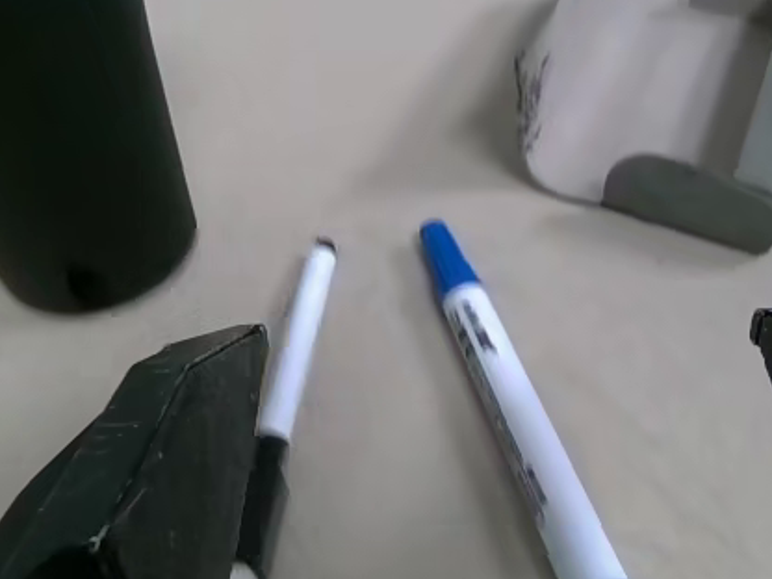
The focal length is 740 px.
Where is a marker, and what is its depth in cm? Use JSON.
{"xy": [592, 578], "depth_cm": 12.9}
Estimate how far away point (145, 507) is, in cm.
6.2
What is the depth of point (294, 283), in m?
0.189
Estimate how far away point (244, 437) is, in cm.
9.2
